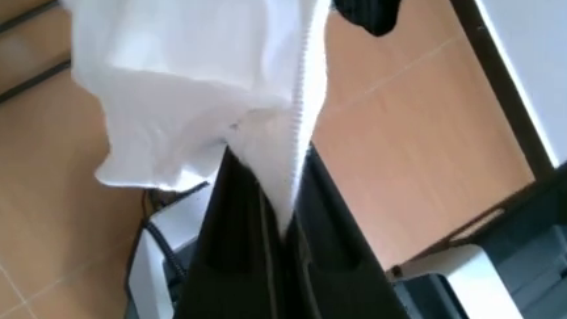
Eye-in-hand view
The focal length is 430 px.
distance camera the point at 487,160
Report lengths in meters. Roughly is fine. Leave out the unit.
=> 1.6
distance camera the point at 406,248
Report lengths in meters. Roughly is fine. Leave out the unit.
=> 1.5
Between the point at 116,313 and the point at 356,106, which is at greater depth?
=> point at 356,106
